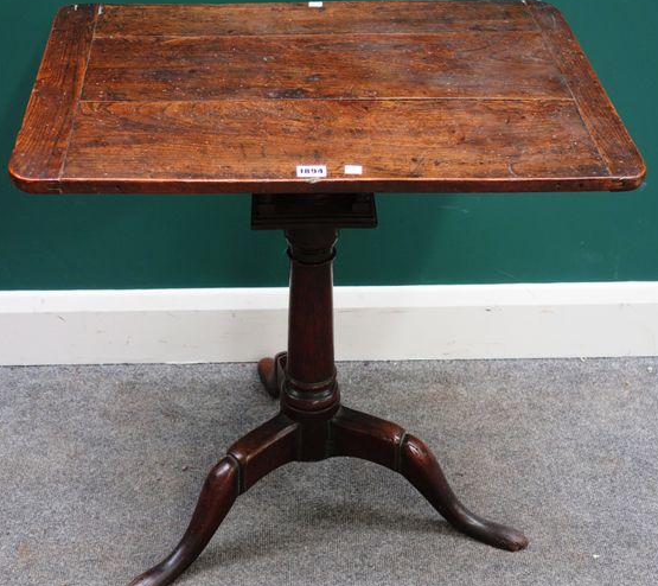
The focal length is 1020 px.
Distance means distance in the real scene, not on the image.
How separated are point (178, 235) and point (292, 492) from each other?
0.53 meters

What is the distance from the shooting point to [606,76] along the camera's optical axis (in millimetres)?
1833

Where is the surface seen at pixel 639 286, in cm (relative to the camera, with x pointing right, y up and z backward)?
(63, 1, -206)

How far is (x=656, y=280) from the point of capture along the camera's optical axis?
6.80 feet

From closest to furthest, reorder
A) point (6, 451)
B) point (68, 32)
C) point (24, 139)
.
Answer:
point (24, 139), point (68, 32), point (6, 451)

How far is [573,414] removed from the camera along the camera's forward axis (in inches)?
79.1

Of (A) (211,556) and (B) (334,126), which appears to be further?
(A) (211,556)

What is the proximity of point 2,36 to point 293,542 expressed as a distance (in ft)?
3.28

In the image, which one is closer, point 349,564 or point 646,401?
point 349,564

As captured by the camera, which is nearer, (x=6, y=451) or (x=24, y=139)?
(x=24, y=139)

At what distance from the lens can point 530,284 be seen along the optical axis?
206cm

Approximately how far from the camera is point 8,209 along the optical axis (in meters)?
1.92

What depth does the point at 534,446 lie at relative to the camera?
1936 millimetres

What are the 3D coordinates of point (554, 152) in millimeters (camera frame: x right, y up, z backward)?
(278, 173, -1258)

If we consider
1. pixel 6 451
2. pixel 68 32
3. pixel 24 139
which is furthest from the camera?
pixel 6 451

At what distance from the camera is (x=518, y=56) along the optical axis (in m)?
1.45

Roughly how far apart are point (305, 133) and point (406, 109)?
15 cm

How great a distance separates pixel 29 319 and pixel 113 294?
0.18 metres

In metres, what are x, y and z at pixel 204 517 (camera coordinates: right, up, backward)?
(-0.20, -0.36, -1.64)

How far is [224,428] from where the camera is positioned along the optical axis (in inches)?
77.2

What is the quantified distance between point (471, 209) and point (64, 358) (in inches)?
34.5

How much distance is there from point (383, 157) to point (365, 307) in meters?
0.83

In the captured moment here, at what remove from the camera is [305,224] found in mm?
1435
